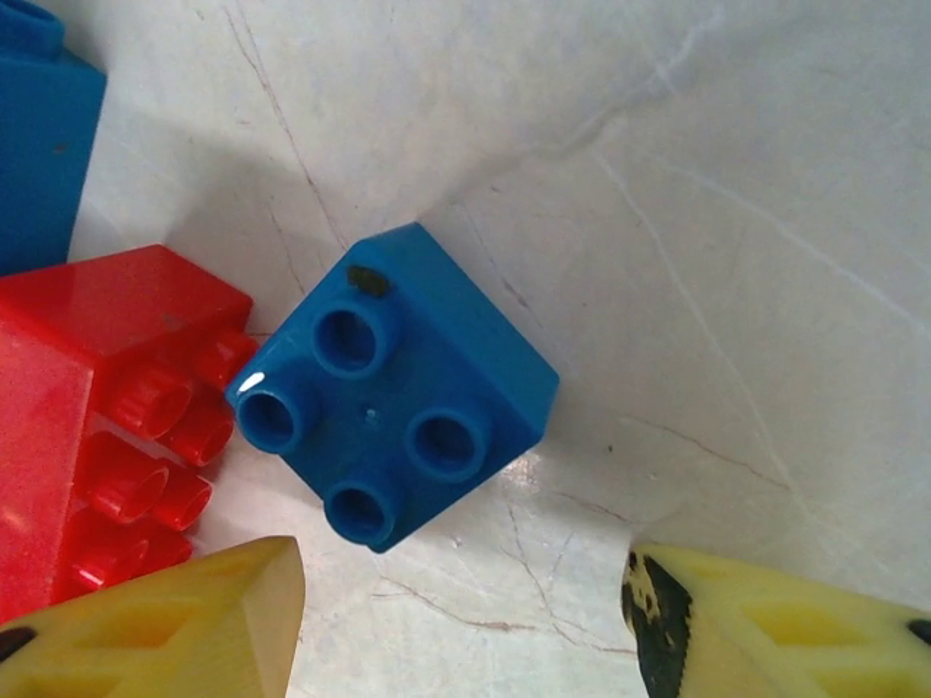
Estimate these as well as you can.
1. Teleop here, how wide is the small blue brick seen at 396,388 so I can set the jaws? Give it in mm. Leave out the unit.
35
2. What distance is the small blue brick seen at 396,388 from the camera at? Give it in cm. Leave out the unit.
6.9
